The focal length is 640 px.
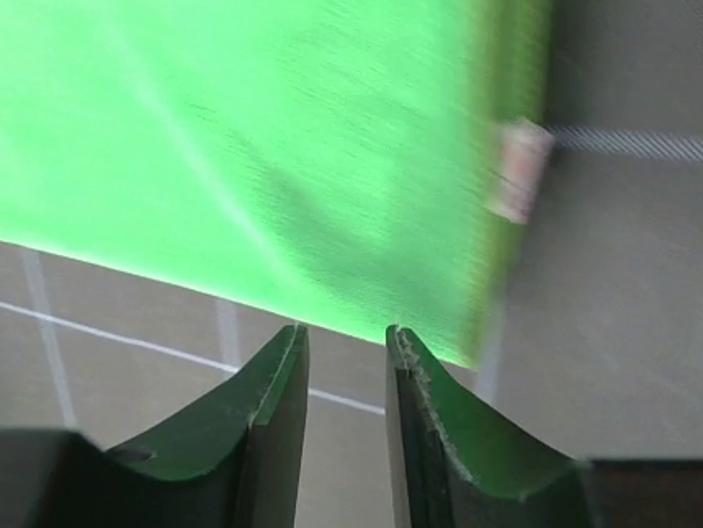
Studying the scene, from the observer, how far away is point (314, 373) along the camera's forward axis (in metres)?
0.248

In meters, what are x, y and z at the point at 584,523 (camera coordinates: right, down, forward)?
(0.012, 0.014, 0.034)

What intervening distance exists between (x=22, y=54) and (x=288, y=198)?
113 millimetres

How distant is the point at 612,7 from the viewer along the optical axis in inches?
6.16

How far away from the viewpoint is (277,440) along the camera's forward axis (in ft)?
0.306

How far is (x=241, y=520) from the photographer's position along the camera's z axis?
0.225ft

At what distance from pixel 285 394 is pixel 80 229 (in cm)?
17.1

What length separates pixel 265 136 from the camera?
0.194 metres

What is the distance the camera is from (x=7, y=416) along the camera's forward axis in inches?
14.27

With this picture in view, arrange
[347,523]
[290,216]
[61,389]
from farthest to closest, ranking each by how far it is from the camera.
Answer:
[61,389] → [347,523] → [290,216]

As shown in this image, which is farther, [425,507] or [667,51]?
[667,51]

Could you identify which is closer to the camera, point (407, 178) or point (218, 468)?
point (218, 468)

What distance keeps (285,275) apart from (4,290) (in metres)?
0.185

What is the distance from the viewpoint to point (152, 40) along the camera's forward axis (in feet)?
0.650

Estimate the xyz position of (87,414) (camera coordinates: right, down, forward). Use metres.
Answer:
(-0.135, 0.077, 0.327)

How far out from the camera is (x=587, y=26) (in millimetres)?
161

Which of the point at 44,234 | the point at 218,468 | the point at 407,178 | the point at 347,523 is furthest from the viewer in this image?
the point at 347,523

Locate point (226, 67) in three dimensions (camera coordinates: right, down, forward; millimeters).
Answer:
(-37, -59, 191)

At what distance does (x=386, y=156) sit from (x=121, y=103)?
3.75 inches

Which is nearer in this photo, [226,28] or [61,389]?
[226,28]

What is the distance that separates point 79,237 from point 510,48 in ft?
0.560

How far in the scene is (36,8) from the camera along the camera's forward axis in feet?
0.698

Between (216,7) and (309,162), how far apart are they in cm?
5.2
